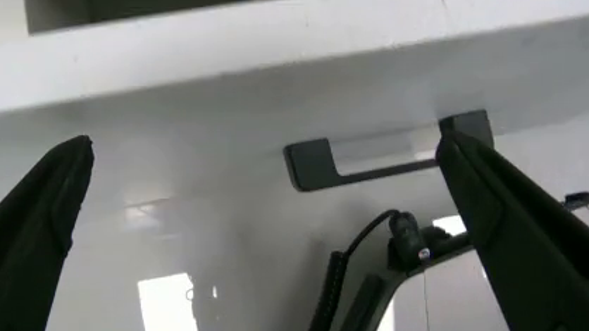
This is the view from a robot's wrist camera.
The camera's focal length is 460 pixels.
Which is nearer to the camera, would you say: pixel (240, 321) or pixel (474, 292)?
Pixel (474, 292).

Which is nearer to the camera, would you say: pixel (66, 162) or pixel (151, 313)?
Pixel (66, 162).

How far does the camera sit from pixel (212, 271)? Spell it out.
Sixty centimetres.

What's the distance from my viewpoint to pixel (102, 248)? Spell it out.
Fifty-six centimetres.

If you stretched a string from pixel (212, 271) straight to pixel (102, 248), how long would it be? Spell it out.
Fourteen centimetres.

